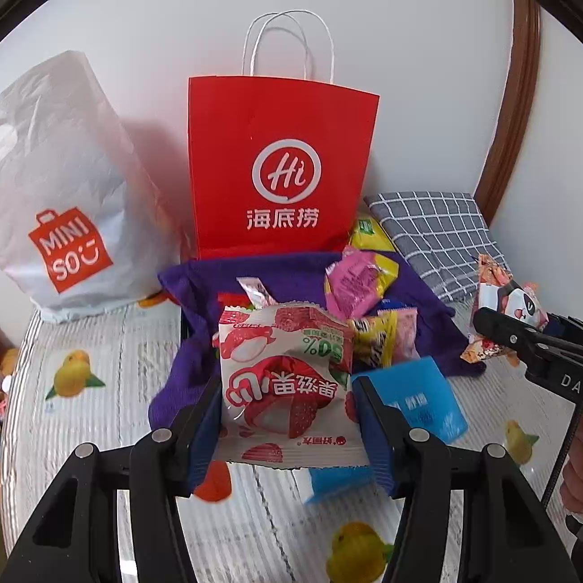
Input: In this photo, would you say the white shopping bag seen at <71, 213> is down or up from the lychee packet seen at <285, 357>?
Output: up
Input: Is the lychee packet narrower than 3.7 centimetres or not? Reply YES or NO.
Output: NO
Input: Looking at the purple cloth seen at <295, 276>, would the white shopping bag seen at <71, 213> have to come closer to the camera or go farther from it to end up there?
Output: farther
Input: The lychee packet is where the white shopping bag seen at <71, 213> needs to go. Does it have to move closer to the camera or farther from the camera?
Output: closer
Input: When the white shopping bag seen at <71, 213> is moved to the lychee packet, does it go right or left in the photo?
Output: right
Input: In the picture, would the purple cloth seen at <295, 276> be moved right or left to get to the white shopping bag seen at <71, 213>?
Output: left
